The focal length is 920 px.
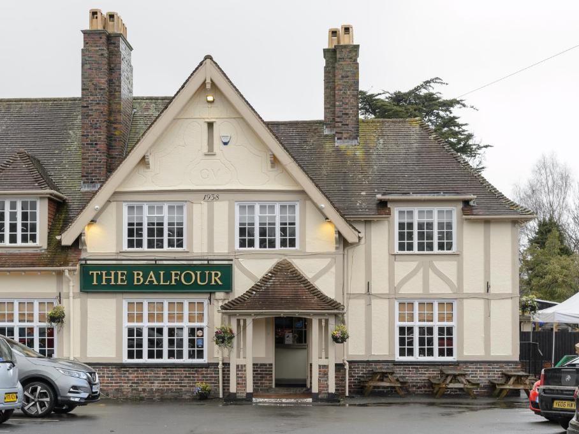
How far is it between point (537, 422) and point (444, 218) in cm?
765

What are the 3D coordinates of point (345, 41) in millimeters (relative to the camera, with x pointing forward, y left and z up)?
(26669, -1635, 5102)

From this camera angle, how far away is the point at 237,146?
23.9 metres

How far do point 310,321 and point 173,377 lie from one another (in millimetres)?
3833

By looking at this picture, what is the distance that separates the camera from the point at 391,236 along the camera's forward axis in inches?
983

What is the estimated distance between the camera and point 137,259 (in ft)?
78.4

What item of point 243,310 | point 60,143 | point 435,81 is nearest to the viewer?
point 243,310

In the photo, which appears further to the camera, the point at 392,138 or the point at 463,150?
the point at 463,150

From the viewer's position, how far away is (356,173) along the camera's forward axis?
2603cm

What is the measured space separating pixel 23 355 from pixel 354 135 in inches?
477

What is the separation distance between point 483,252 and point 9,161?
13.0m

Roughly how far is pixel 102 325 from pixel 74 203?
11.8 ft

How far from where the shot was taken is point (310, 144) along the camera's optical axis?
27028 millimetres

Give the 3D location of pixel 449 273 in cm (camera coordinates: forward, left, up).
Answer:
(2490, -433, -153)

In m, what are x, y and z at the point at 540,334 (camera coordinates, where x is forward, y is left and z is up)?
(31.38, -8.53, -4.01)

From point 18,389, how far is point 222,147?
9.46m

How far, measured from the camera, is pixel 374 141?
27041 millimetres

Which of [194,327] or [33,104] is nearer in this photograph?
[194,327]

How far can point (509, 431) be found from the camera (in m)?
17.0

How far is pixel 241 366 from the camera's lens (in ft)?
74.9

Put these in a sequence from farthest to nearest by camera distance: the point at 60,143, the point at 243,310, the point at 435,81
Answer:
the point at 435,81 > the point at 60,143 > the point at 243,310

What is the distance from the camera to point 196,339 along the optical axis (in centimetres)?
2376
